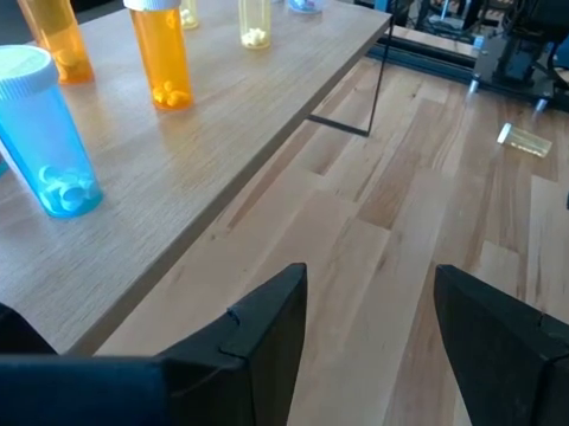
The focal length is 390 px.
Query: If a fog effect that thickens with distance were added to this image, which of the white cap located at (x=6, y=71) or the yellow bottle located at (x=257, y=23) would look more washed out?
A: the white cap B: the yellow bottle
Result: B: the yellow bottle
Query: If the only one of the white cap located at (x=6, y=71) and the yellow bottle located at (x=257, y=23) left unmoved is the one nearest the lens, is the yellow bottle located at (x=257, y=23) left unmoved?
A: yes B: no
Result: B: no
Query: In a mirrored, selfie-style preview of this shot, which way from the white cap located at (x=6, y=71) is the yellow bottle located at (x=257, y=23): right or left?
A: left B: right
Result: A: left
Query: Fill the blank with left or right so the sentence is correct for the camera view: 'The gripper is not to the ___ of the white cap located at (x=6, y=71).'
A: right B: left
Result: B: left
